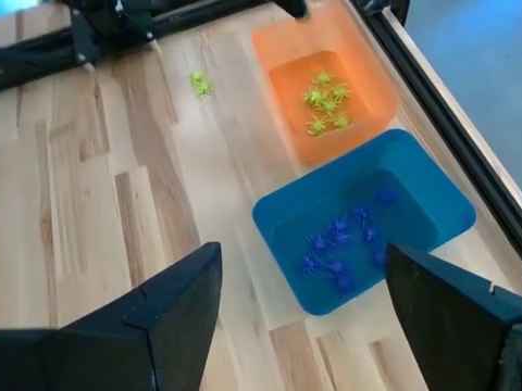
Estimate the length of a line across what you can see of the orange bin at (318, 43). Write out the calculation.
True size: about 13.6 cm
Edge pixels: (278, 100), (377, 60)
Apparent size = sqrt((377 - 278)^2 + (100 - 60)^2) = 107 px
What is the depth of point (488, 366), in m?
0.062
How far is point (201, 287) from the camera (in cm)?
8.3
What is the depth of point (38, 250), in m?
0.428
